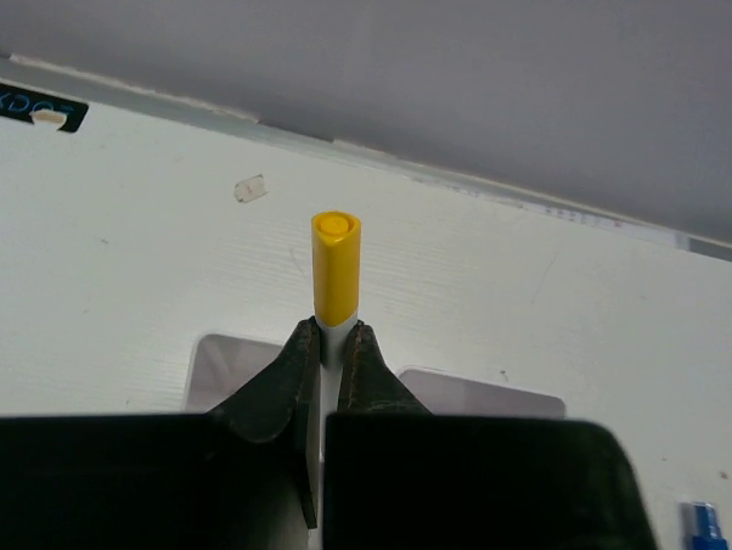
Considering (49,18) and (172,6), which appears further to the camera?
(49,18)

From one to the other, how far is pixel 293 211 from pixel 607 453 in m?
0.397

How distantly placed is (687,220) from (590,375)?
222mm

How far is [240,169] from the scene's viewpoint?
1.380ft

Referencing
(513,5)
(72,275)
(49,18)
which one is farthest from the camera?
(49,18)

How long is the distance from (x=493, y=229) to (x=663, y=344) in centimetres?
19.0

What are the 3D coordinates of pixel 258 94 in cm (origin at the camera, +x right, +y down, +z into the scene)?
(-10.0, -16.8, 44.3)

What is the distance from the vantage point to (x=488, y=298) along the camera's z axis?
423 mm

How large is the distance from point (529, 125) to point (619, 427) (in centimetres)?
26.9

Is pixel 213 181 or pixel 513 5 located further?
pixel 213 181

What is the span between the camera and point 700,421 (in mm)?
419

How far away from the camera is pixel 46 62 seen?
0.441 metres

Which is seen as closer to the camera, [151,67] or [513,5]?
[513,5]

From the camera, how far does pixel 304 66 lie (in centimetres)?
40.7

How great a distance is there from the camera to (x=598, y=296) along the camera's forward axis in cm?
45.0

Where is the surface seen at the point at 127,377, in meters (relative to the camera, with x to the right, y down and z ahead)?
(-0.170, 0.073, 0.333)

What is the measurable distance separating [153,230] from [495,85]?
11.87 inches

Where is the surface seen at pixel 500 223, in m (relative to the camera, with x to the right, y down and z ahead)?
(0.128, -0.049, 0.460)

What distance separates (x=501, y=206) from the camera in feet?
1.535

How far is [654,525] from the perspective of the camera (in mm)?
30

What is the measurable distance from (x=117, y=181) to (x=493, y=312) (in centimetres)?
33.7

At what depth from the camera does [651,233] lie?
19.91 inches

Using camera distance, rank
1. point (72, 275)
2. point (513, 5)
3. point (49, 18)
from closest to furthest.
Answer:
point (513, 5)
point (72, 275)
point (49, 18)
